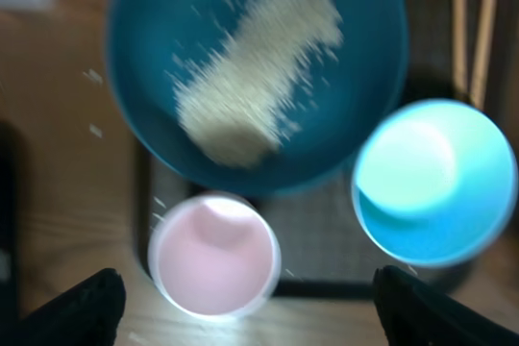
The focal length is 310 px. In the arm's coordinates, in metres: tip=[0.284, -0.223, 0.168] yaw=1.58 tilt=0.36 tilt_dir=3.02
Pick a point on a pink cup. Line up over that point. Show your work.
Pink cup: at (212, 251)
Going straight down, the gripper lands at: (235, 202)
Offset right in the image ≈ -0.018 m
Offset up in the image ≈ -0.050 m
Image right, in the arm's axes = (cos(yaw), sin(yaw)) = (cos(1.58), sin(1.58)) = (-0.009, 1.000)
Image up, in the arm's axes = (-sin(yaw), cos(yaw)) = (-1.000, -0.009)
Move = offset right × image right + offset up × image up = -0.018 × (-0.009, 1.000) + (-0.050) × (-1.000, -0.009) = (0.050, -0.018) m
Goal = tip + move = (0.284, -0.223) + (0.050, -0.018) = (0.334, -0.241) m
Distance to move = √(0.050² + (-0.018)²) = 0.053 m
Lined up to begin with (within 0.02 m)? 0.053 ≥ 0.02, so no
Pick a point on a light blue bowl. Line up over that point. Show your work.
Light blue bowl: at (434, 235)
Going straight down, the gripper lands at: (235, 202)
Offset right in the image ≈ 0.164 m
Offset up in the image ≈ -0.032 m
Image right, in the arm's axes = (cos(yaw), sin(yaw)) = (cos(1.58), sin(1.58)) = (-0.009, 1.000)
Image up, in the arm's axes = (-sin(yaw), cos(yaw)) = (-1.000, -0.009)
Move = offset right × image right + offset up × image up = 0.164 × (-0.009, 1.000) + (-0.032) × (-1.000, -0.009) = (0.031, 0.164) m
Goal = tip + move = (0.284, -0.223) + (0.031, 0.164) = (0.315, -0.059) m
Distance to move = √(0.031² + 0.164²) = 0.167 m
Lined up to begin with (within 0.02 m)? 0.167 ≥ 0.02, so no
